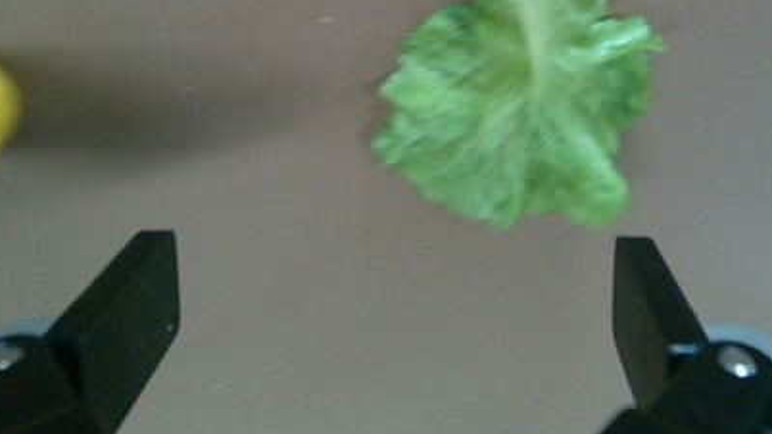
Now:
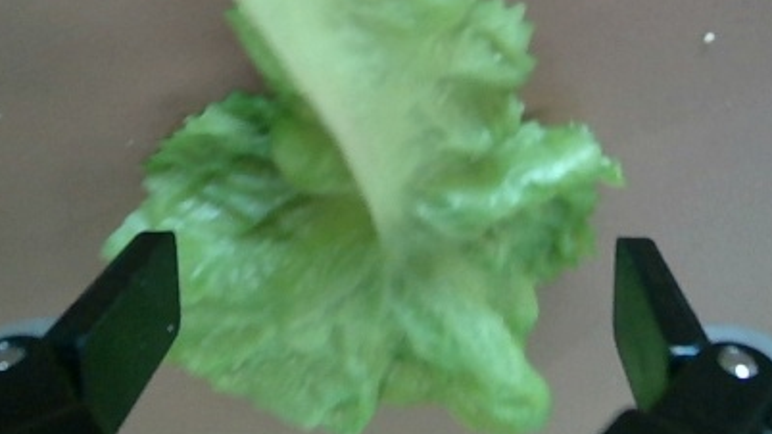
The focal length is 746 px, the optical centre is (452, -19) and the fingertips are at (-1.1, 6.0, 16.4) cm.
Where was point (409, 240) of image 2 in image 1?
[548, 76]
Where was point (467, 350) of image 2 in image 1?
[577, 153]
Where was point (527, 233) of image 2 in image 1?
[609, 95]
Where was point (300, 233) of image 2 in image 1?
[484, 82]
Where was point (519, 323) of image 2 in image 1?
[607, 149]
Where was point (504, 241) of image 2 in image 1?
[596, 95]
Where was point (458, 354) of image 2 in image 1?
[571, 155]
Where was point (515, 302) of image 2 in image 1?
[605, 137]
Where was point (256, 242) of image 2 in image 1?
[458, 91]
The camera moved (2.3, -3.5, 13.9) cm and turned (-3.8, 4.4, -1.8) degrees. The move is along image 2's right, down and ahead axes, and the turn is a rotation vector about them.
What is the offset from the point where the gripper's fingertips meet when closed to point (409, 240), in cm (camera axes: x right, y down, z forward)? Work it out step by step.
Same point in image 1: (548, 76)
Lens distortion: small
Without the rotation = (548, 76) rotated by (3.8, -4.4, 1.8) degrees = (488, 28)
Parallax in y = 28 - 240 = -212 px
Pixels from centre = 28 - (-19) = 47 px
Depth = (focal length * move down - pixels from centre * move ahead) / parallax = (746 * (-3.5) - 47 * 13.9) / (-212) = (-2611 - 653.3) / (-212) = -3264.3 / (-212) = 15.4 cm
Right of the camera = (x - centre x) * depth / focal length = (409 - 452) * 15.4 / 746 = -0.9 cm
Down from the camera = (y - centre y) * depth / focal length = (240 - (-19)) * 15.4 / 746 = 5.3 cm
From the fingertips = (right, down, depth) - fingertips = (-0.9, 5.3, 15.4) - (-1.1, 6.0, 16.4) = (0.2, -0.7, -1.0) cm
Between the fingers? yes
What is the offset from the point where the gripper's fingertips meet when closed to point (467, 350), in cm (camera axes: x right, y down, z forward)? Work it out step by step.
Same point in image 1: (577, 153)
Lens distortion: small
Without the rotation = (577, 153) rotated by (3.8, -4.4, 1.8) degrees = (513, 103)
Parallax in y = 103 - 350 = -247 px
Pixels from centre = 103 - (-19) = 122 px
Depth = (focal length * move down - pixels from centre * move ahead) / parallax = (746 * (-3.5) - 122 * 13.9) / (-247) = (-2611 - 1695.8) / (-247) = -4306.8 / (-247) = 17.4 cm
Right of the camera = (x - centre x) * depth / focal length = (467 - 452) * 17.4 / 746 = 0.3 cm
Down from the camera = (y - centre y) * depth / focal length = (350 - (-19)) * 17.4 / 746 = 8.6 cm
From the fingertips = (right, down, depth) - fingertips = (0.3, 8.6, 17.4) - (-1.1, 6.0, 16.4) = (1.4, 2.6, 1.0) cm
Between the fingers? no
